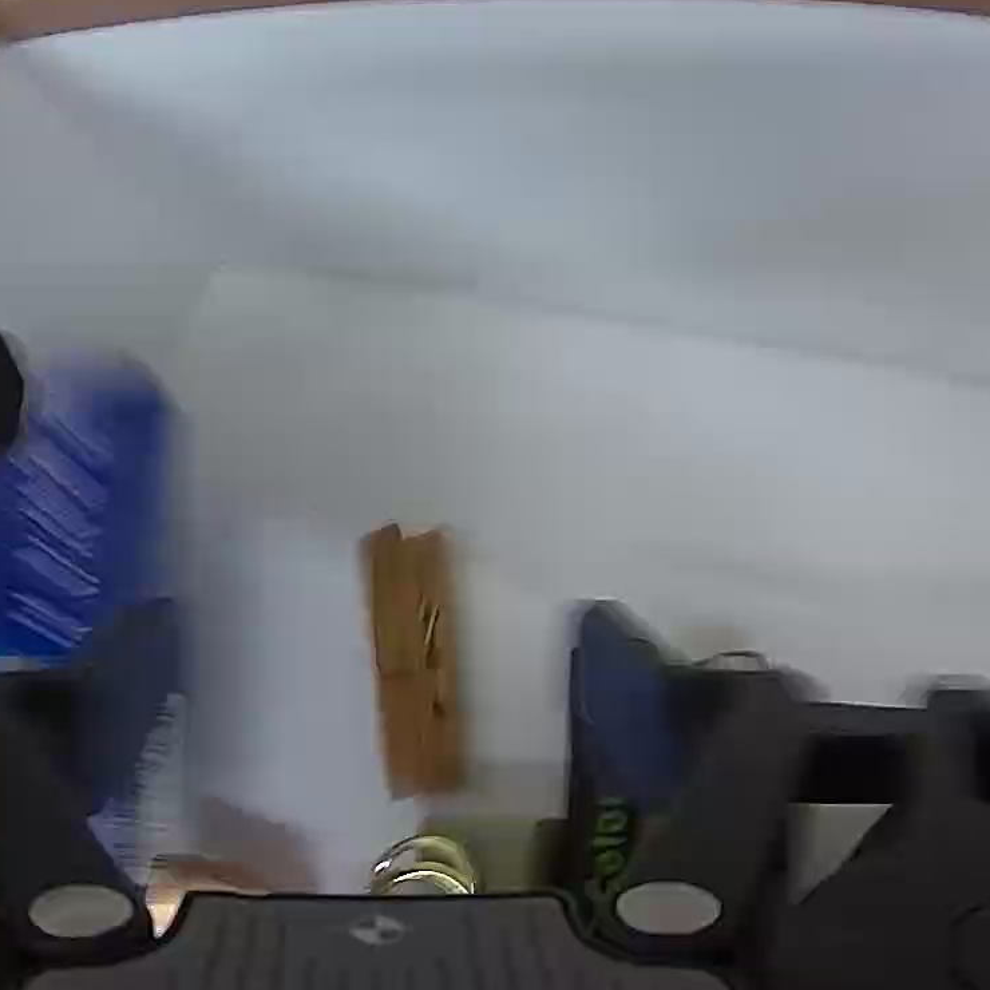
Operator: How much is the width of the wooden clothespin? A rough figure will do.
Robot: It measures about 2 centimeters.
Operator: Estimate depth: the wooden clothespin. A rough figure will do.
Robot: The camera is 21 centimeters from the wooden clothespin.
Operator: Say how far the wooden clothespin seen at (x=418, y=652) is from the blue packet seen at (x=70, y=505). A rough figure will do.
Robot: Somewhere around 10 centimeters.
